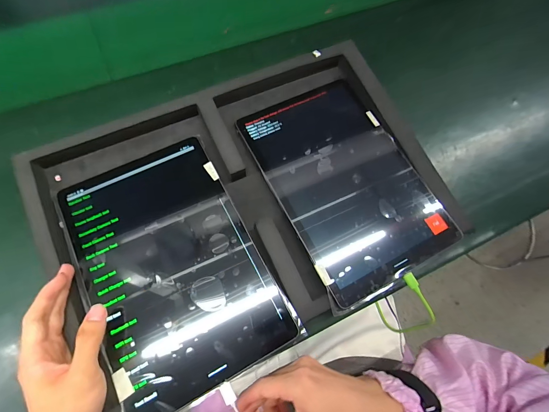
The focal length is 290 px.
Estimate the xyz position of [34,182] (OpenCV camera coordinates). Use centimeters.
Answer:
(-25.3, -2.4, 30.6)

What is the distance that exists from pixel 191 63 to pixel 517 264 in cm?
139.6

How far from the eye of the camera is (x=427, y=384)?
0.980 feet

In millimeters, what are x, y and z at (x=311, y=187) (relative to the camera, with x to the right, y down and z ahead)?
(43, -22, 339)

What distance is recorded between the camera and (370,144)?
361mm

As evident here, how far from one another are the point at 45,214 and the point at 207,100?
0.21m

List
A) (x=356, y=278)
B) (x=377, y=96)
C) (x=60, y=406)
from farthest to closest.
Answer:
(x=377, y=96) > (x=356, y=278) > (x=60, y=406)

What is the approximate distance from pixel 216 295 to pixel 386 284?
7.06 inches

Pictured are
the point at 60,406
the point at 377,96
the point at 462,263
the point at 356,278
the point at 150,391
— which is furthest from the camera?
the point at 462,263

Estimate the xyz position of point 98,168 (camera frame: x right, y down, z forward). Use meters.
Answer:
(-0.206, -0.044, 0.340)

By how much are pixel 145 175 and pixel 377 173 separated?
0.52 m

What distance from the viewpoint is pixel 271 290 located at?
0.963 feet

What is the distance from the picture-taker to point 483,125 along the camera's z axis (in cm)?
42.8

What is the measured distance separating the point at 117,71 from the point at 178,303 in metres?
0.33

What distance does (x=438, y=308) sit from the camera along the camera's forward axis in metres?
1.14

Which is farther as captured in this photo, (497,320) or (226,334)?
(497,320)

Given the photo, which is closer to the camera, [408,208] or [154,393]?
[154,393]

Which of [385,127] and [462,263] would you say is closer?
[385,127]

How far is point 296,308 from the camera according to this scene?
0.971ft

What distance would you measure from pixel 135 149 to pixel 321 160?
0.23 m

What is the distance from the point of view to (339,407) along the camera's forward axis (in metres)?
0.25

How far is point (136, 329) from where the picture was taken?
0.28 metres

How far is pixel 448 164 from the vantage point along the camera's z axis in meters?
0.40
